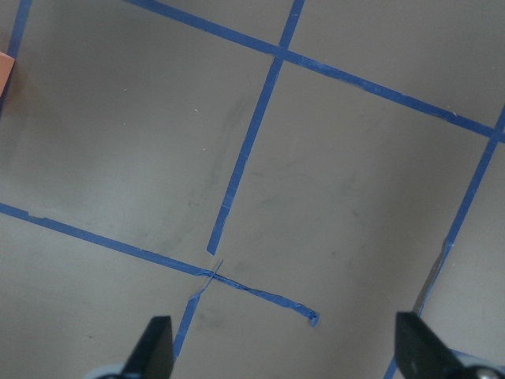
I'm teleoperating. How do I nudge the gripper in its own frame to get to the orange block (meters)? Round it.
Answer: left: 0.25 m, up: 0.16 m and forward: 0.20 m
